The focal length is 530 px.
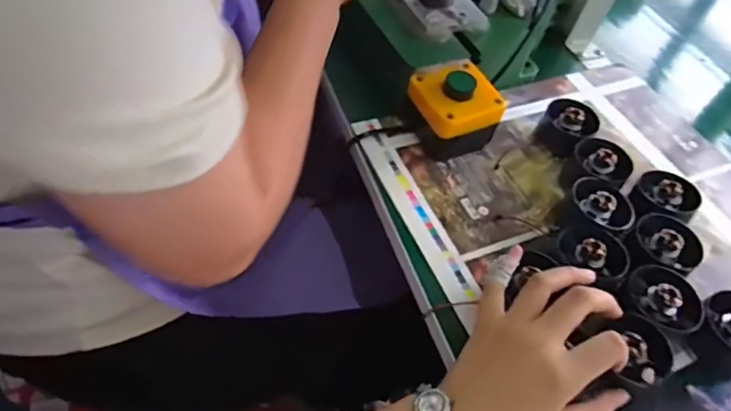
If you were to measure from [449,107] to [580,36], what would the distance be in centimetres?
26.7

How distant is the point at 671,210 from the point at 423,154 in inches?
8.37

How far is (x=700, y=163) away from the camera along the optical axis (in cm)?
53.4

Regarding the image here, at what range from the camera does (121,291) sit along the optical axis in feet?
1.454

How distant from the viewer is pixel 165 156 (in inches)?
10.45

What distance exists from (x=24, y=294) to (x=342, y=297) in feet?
0.909

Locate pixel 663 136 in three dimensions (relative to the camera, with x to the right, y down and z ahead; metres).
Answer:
(0.304, -0.071, 0.551)

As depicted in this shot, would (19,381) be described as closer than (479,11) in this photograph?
No

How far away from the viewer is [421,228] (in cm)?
45.0

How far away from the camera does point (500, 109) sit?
0.473 m

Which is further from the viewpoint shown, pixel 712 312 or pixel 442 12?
pixel 442 12

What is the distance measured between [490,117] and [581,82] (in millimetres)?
180

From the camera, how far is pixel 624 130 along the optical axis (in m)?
0.556

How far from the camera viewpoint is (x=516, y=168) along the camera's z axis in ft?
1.647

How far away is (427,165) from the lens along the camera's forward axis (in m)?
0.491

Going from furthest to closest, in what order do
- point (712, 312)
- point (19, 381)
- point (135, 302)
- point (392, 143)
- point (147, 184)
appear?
point (19, 381)
point (392, 143)
point (135, 302)
point (712, 312)
point (147, 184)

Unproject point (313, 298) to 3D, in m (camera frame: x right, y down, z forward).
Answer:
(-0.050, 0.088, 0.520)

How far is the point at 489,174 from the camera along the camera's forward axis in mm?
494

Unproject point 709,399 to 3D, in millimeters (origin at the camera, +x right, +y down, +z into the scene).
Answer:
(241, 135, 396)

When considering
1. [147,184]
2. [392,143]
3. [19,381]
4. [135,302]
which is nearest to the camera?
[147,184]

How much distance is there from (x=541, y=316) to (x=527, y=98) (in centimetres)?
29.1

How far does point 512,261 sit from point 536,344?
0.205 feet

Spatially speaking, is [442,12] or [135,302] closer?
[135,302]
